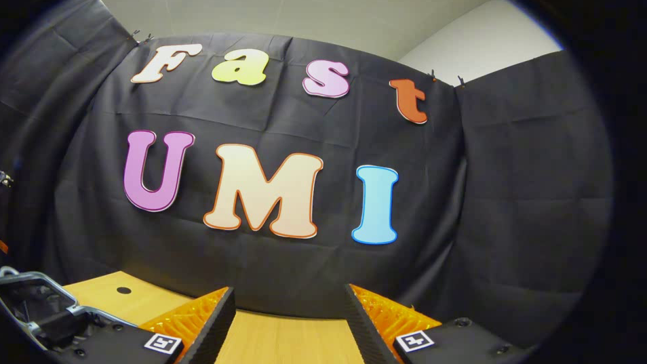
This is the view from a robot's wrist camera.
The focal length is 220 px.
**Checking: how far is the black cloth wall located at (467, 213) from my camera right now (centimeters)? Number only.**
79.9

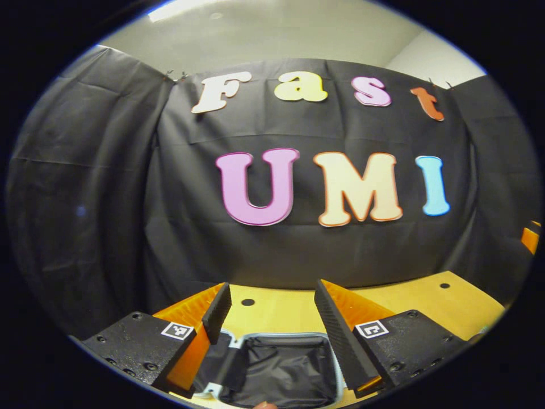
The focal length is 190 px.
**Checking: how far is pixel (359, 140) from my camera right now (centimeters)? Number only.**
63.1

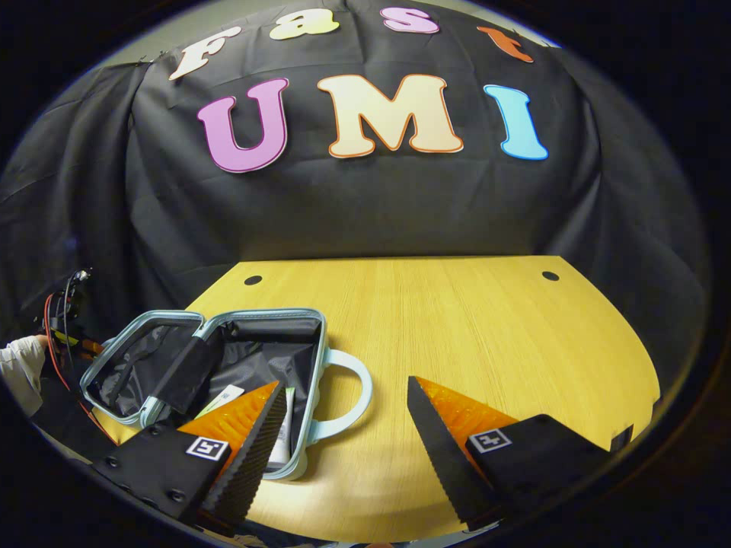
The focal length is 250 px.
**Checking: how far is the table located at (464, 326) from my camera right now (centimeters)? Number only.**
43.7

